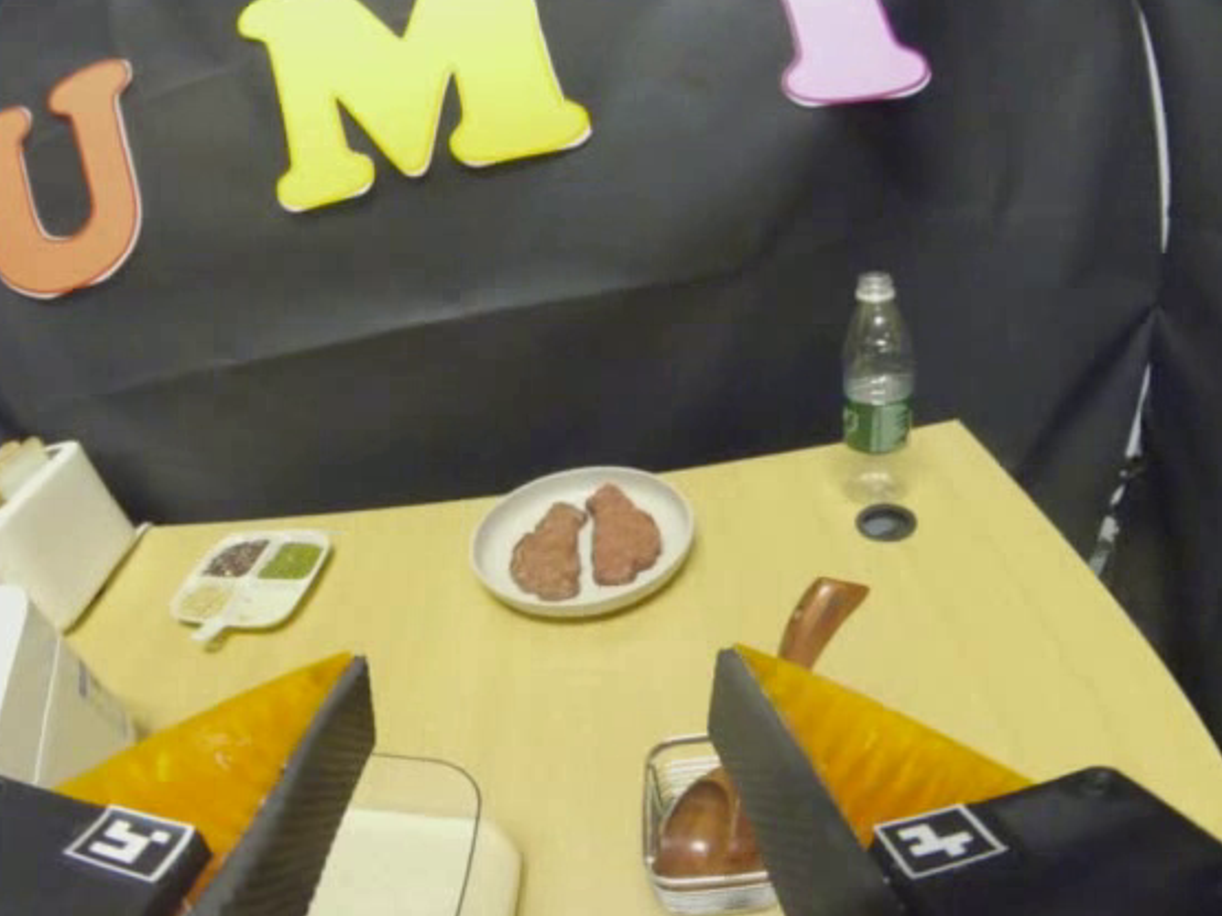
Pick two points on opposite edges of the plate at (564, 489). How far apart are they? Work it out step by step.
Physical span ≈ 20.4 cm
Opposite edges: (472, 542), (692, 542)
Span in the image = 692 - 472 = 220 px
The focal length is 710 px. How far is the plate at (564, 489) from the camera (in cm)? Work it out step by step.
Depth = focal length · physical span / span in the image = 710 · 20.4 / 220 = 65.8 cm
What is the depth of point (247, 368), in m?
0.82
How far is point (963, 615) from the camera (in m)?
0.43
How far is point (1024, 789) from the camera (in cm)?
6.6
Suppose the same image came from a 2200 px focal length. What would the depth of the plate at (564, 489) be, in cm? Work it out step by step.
Depth = focal length · physical span / span in the image = 2200 · 20.4 / 220 = 204.0 cm
